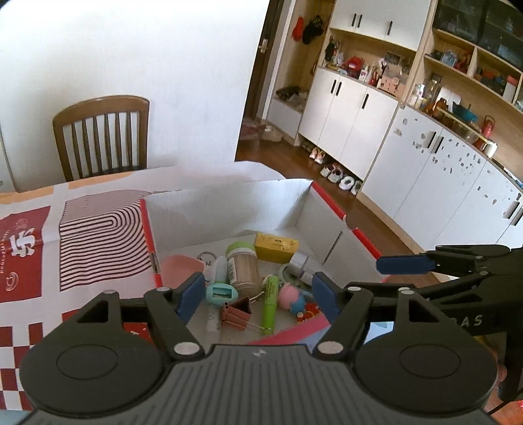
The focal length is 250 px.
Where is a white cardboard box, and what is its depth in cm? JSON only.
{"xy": [189, 222], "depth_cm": 35.5}
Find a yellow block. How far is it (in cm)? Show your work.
Pixel: (273, 248)
Endpoints: (273, 261), (278, 236)
Apparent span = √((278 - 273)² + (261 - 236)²) = 25 px
Physical span ≈ 4.2 cm
Distance from the camera = focal length · physical span / apparent span = 250 · 4.2 / 25 = 42.0 cm
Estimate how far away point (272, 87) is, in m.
2.767
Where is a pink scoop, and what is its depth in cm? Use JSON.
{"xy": [175, 267], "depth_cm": 31.9}
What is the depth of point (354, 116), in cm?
196.7
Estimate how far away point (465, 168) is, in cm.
123.8
